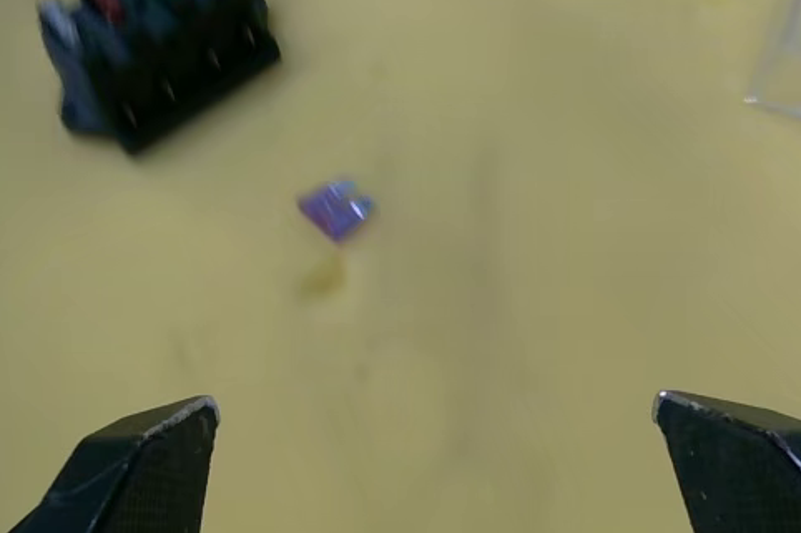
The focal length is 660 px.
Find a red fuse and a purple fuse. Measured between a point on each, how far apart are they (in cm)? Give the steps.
Red fuse: pixel (102, 0), depth ≈ 18.7 cm
Purple fuse: pixel (338, 210), depth ≈ 19.1 cm
Difference across the image ≈ 9.1 cm
Depth difference = 19.1 − 18.7 = 0.4 cm
Straight-line distance = √(difference across the image² + depth difference²) = √(9.1² + 0.4²) = 9.1 cm
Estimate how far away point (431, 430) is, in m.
0.163
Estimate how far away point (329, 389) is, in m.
0.171
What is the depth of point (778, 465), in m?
0.072
